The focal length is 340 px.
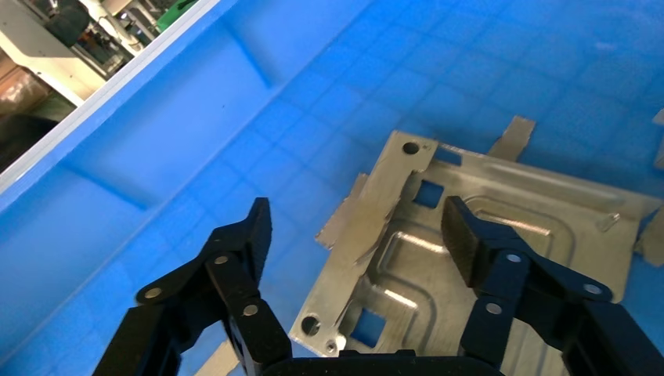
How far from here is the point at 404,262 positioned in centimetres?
20.2

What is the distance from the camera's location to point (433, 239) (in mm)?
203
